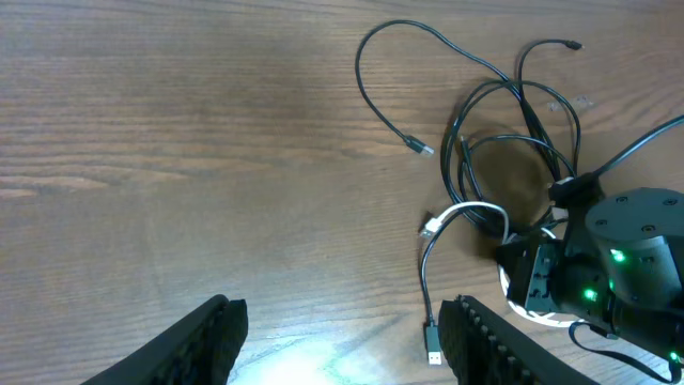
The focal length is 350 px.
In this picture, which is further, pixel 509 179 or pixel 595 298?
pixel 509 179

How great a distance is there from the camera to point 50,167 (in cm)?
33.1

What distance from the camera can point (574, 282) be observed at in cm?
28.7

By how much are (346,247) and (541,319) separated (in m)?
0.244

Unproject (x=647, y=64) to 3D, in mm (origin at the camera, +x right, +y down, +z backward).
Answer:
(486, -206, -552)

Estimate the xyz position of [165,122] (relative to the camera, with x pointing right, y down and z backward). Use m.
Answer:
(-0.189, -0.074, -0.364)

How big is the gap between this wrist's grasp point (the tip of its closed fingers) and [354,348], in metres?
0.297

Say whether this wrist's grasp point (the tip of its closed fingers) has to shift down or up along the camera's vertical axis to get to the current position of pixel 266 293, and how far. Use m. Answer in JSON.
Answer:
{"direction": "down", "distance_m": 0.069}

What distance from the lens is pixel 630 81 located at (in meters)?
0.535

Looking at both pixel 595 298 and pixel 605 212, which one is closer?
pixel 605 212

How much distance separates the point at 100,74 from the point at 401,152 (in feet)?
1.105

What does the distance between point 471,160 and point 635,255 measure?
9.82 inches

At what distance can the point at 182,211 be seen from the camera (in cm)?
35.1

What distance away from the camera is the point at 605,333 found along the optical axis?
0.886ft

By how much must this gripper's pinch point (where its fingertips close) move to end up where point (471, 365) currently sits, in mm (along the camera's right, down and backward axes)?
(32, 9, 10)

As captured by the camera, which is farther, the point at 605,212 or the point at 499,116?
the point at 499,116

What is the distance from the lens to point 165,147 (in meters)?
0.359

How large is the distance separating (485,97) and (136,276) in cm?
46.2

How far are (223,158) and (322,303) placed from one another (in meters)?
0.185

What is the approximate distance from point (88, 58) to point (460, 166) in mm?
433

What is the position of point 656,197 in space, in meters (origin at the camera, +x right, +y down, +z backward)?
(0.200, 0.003, -0.220)

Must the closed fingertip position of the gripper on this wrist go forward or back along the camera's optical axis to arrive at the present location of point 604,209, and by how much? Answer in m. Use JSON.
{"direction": "forward", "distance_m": 0.141}

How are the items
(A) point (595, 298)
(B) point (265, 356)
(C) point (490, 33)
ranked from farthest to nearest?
(C) point (490, 33)
(B) point (265, 356)
(A) point (595, 298)

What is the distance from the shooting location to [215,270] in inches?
13.67

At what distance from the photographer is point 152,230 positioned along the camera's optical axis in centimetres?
34.1

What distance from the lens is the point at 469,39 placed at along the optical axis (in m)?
0.479

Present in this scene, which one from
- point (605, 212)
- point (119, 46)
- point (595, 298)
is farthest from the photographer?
point (119, 46)
